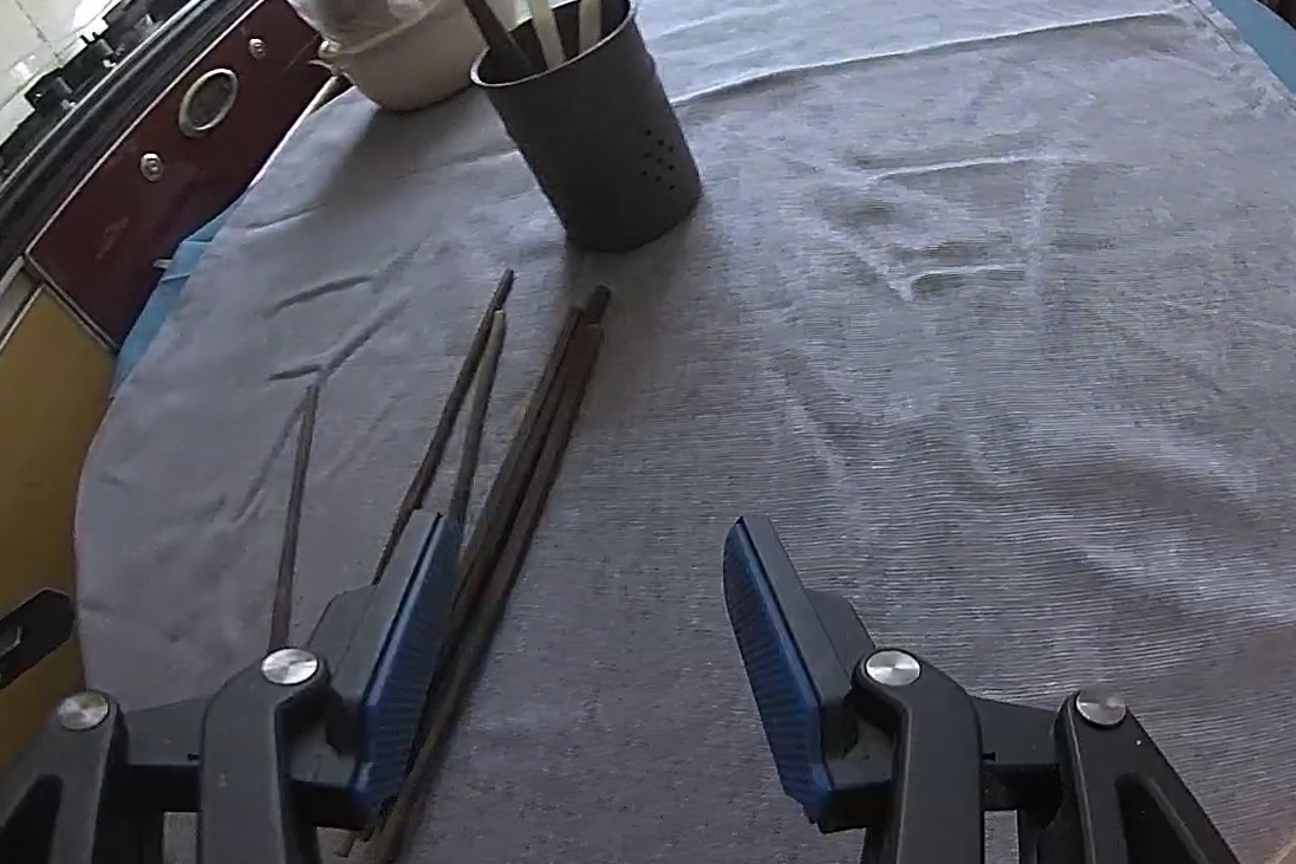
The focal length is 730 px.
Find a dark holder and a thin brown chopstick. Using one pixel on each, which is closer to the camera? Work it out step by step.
Dark holder: at (599, 136), depth ≈ 30.5 cm
Thin brown chopstick: at (310, 403), depth ≈ 37.1 cm
Compare the depths: 30.5 < 37.1
Answer: dark holder
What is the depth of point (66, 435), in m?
0.494
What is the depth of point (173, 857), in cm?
21.3
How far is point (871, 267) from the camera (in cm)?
27.7
